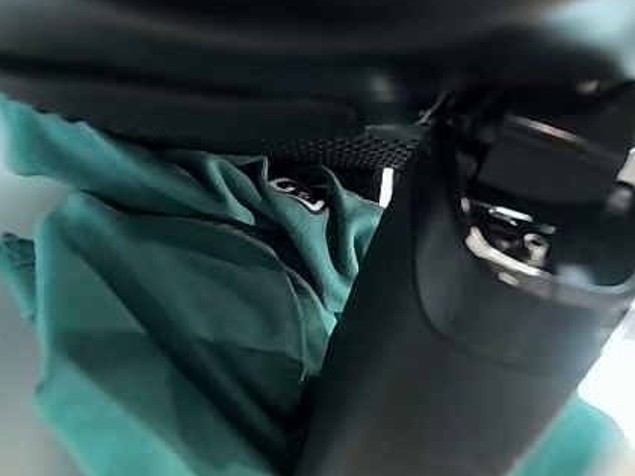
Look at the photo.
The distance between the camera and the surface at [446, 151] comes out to 2.5 in.
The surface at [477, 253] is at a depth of 2.2 in.
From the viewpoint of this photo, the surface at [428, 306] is 2.5 in away.
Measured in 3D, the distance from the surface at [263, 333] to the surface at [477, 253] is 2.3 in.
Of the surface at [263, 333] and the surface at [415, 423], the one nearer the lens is the surface at [415, 423].
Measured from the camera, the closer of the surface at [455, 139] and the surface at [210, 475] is the surface at [455, 139].
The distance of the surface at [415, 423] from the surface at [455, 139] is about 1.9 in.
